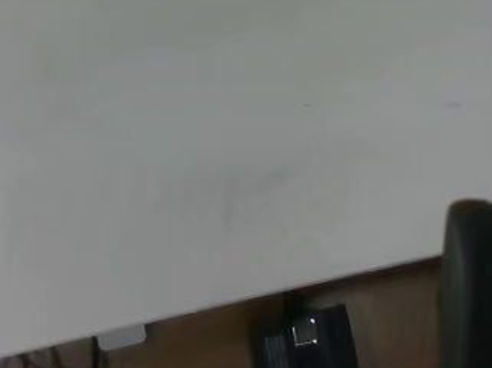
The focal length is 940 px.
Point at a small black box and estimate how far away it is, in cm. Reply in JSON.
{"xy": [310, 359], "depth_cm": 108.0}
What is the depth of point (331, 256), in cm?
40.5
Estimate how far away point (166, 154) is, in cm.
41.7
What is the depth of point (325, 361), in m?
1.08
